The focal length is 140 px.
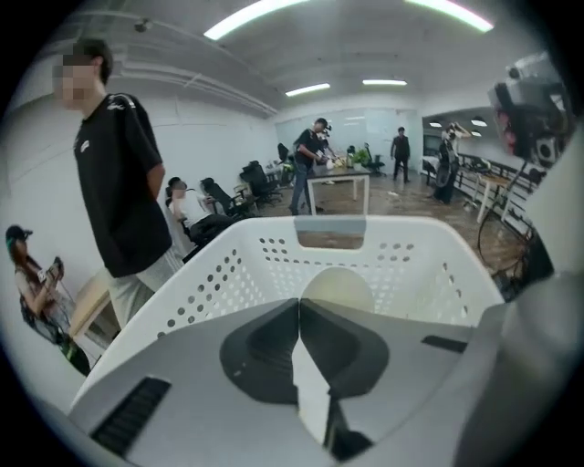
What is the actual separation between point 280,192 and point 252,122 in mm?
2453

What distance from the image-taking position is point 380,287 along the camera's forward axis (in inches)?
6.63

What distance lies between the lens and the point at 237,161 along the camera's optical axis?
306.6 cm

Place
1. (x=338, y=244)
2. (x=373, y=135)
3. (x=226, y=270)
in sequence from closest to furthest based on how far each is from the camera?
(x=226, y=270) < (x=338, y=244) < (x=373, y=135)

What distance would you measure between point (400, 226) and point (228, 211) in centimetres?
267.0

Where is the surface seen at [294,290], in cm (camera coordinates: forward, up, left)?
(23.0, -9.9, 0.2)

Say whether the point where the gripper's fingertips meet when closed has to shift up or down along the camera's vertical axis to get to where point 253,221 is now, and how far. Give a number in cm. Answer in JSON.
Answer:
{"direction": "up", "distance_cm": 7.1}

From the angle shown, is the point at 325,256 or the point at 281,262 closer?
the point at 325,256

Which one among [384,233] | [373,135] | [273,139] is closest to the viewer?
[384,233]

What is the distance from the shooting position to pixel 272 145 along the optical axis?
480.2cm

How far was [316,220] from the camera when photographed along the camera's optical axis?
157mm

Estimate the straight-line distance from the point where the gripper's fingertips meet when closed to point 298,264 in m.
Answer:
0.088

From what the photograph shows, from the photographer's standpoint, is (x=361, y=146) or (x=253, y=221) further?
(x=361, y=146)

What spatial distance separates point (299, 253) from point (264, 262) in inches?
2.61

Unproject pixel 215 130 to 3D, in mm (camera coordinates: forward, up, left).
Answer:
(2324, 2217, 1717)

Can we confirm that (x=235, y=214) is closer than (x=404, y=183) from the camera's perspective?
Yes

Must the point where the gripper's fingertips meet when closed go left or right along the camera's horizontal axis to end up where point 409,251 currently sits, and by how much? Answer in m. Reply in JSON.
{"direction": "right", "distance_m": 0.123}

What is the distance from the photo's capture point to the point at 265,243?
19.6 centimetres

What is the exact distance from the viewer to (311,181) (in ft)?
5.695

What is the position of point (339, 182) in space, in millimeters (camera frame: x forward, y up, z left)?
(4102, 1604, -1394)

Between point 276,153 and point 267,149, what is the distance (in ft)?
2.302

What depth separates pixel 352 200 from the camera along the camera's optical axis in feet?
9.312

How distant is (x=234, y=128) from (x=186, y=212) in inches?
109.08

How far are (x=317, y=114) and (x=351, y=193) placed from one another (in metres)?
3.400

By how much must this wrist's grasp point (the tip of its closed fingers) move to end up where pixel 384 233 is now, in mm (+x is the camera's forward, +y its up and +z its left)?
(26, 54, -89)

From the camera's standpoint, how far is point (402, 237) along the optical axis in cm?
12.9

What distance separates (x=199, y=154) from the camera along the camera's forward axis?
204.4 centimetres
